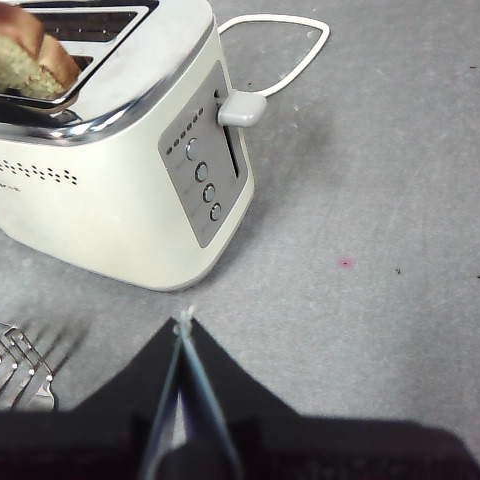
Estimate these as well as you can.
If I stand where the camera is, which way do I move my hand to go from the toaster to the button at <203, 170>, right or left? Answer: right
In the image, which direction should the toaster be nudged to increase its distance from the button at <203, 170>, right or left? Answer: left
